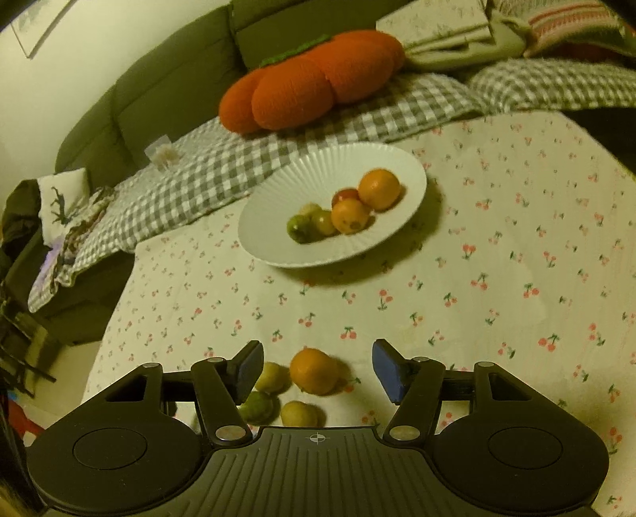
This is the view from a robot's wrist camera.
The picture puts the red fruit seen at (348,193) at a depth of 30 centimetres.
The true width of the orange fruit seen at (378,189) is 4 centimetres.
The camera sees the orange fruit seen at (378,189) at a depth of 27 centimetres.
